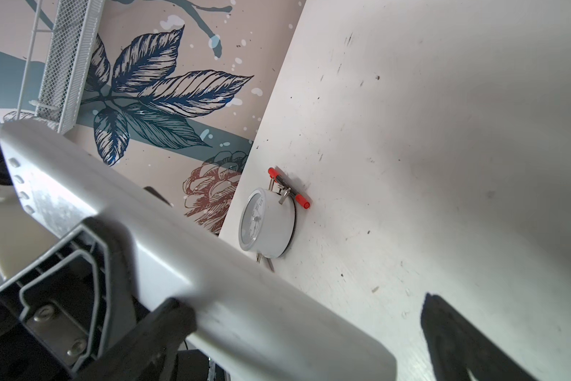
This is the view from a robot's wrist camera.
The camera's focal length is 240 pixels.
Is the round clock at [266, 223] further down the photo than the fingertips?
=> Nope.
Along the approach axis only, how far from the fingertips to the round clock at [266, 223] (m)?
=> That'd be 0.180 m.
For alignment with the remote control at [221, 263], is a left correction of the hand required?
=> yep
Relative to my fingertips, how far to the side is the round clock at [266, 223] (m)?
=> 0.044 m to the left to line up with the round clock at [266, 223].
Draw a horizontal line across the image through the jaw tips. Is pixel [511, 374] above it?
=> Nope.
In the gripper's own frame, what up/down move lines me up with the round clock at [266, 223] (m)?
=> The up/down move of the end effector in its own frame that lines it up with the round clock at [266, 223] is 0.105 m down.
